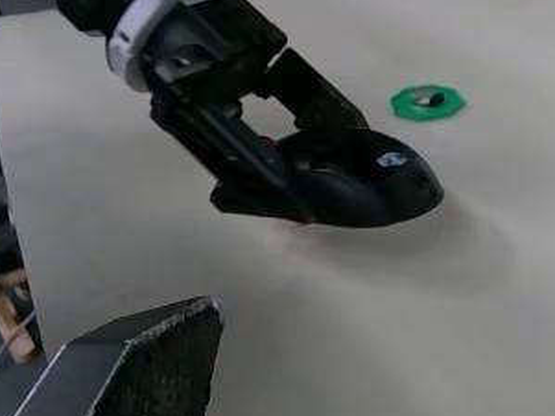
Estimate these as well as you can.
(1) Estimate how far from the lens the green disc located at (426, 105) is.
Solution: Somewhere near 18.4 inches.
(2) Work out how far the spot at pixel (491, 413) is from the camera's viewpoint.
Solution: That's 10.0 inches.
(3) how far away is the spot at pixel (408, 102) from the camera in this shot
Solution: Somewhere near 18.8 inches.
